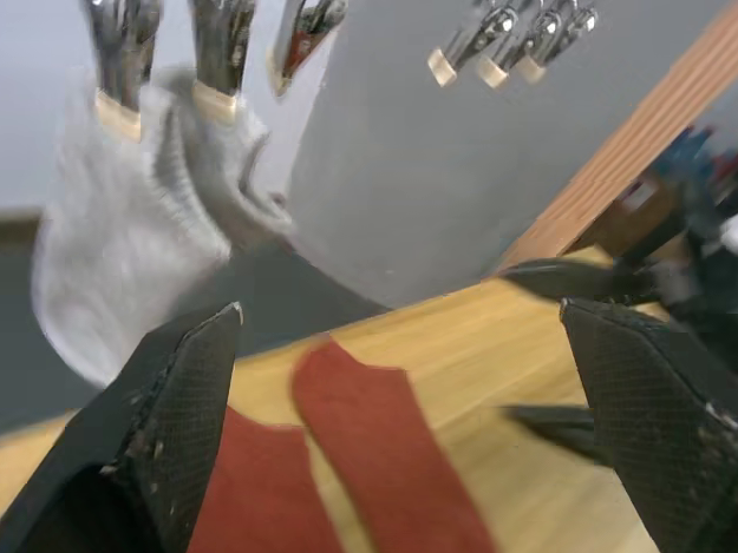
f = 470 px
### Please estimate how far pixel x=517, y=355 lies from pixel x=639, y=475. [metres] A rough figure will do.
About 0.34 m, straight-line.

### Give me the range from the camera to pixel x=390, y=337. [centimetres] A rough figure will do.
Roughly 36 cm.

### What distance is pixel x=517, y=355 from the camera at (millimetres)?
I'd estimate 404 mm.

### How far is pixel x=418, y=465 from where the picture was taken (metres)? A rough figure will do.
Looks like 0.30 m.

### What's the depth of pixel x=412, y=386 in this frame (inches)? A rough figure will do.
Maybe 13 in.

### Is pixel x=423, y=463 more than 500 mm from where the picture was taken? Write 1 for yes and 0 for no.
0

